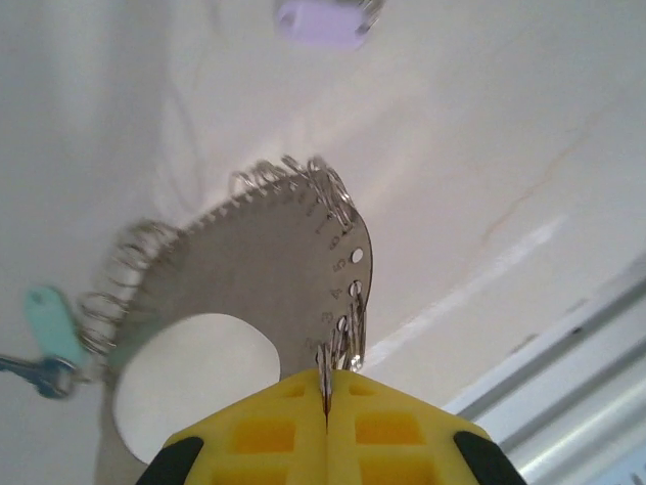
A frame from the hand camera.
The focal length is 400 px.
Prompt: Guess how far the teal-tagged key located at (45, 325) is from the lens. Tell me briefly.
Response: Looks like 21.7 cm.

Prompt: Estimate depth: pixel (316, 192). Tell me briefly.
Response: Around 21.9 cm.

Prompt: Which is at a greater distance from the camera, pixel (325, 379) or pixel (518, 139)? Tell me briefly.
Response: Pixel (518, 139) sits farther back.

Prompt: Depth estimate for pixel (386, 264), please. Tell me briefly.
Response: Roughly 22.3 cm from the viewpoint.

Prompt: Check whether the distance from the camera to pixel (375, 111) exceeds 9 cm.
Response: Yes

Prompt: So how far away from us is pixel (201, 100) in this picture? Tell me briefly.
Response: Around 21.5 cm.

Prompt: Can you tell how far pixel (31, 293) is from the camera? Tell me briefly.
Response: Looks like 21.6 cm.

